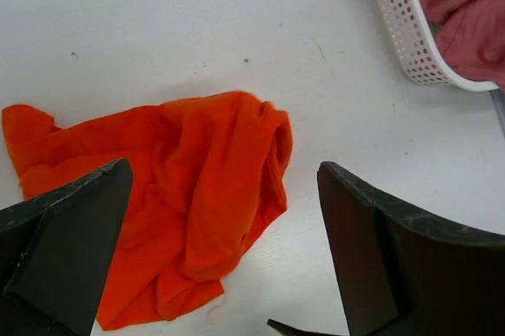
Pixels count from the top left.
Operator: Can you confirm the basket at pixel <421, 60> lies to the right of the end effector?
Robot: yes
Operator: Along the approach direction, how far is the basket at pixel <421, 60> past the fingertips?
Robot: 0.278 m
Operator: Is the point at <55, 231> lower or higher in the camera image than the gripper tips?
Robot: lower
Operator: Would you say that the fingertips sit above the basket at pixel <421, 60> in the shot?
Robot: no
